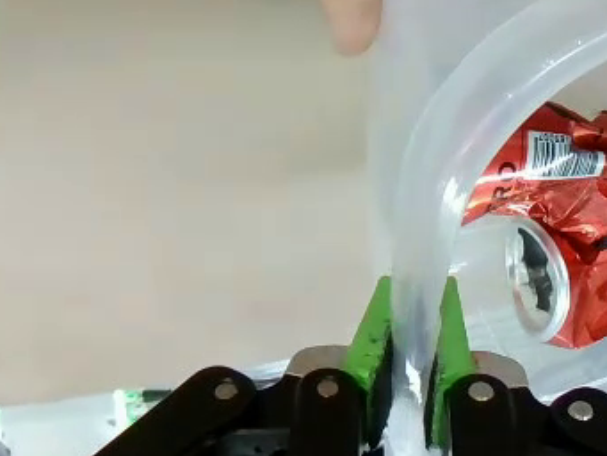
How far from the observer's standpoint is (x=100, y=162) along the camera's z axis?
0.311 meters

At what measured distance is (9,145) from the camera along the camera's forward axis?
0.932 ft

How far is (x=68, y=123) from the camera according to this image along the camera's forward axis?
290 millimetres

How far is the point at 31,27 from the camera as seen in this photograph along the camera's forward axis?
0.833 ft

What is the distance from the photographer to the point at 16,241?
1.046 feet

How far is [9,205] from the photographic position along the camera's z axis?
0.304m

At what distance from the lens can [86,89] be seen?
0.283 meters

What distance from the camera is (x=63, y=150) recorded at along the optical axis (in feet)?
0.978
